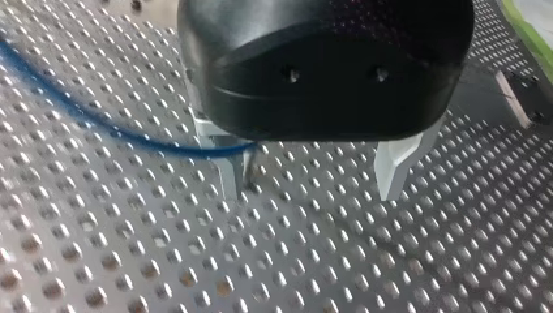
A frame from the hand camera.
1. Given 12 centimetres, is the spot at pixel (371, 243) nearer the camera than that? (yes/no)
no
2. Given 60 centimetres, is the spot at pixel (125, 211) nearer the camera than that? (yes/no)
yes
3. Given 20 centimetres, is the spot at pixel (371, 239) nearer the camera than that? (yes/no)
no
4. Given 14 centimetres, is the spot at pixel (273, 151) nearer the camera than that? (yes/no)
no
